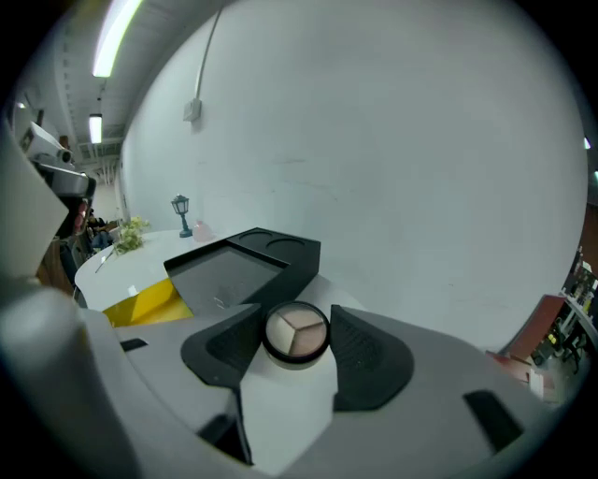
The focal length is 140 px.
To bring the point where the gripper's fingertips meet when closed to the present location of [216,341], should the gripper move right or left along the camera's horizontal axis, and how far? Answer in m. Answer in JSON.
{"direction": "left", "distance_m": 0.034}

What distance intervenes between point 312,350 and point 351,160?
0.366 m

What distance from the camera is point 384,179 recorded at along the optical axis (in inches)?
11.45

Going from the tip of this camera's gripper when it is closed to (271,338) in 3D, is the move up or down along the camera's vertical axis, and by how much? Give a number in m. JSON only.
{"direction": "down", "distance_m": 0.023}

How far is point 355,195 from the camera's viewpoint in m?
0.330

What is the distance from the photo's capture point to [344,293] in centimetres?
26.6

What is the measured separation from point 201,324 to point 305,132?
0.424 m

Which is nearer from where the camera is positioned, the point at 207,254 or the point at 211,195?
the point at 207,254

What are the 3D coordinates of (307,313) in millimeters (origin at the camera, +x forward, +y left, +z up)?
(100, -6, -59)

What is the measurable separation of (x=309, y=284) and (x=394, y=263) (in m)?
0.244

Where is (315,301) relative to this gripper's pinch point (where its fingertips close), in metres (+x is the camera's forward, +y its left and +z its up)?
(0.139, -0.034, -0.067)

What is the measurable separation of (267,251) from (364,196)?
26.1 centimetres

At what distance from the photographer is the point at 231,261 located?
25.5cm

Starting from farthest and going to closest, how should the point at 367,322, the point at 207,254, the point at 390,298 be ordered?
the point at 390,298 → the point at 207,254 → the point at 367,322

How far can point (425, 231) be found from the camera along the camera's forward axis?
0.284 metres

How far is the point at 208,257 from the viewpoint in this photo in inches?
10.24

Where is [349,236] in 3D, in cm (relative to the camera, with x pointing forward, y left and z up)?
(36.7, -13.3, 0.2)

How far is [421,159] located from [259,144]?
0.447 m

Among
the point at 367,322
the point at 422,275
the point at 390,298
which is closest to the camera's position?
the point at 367,322

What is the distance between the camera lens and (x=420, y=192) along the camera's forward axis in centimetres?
26.5

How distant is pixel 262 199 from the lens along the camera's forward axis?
1.451 ft

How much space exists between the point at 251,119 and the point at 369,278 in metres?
0.616

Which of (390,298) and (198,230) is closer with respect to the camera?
(390,298)

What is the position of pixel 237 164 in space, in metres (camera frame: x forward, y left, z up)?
(0.437, 0.219, 0.254)

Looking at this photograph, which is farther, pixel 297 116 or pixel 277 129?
pixel 277 129

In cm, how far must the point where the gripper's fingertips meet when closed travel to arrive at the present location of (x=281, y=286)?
9.9

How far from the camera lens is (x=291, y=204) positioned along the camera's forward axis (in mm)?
407
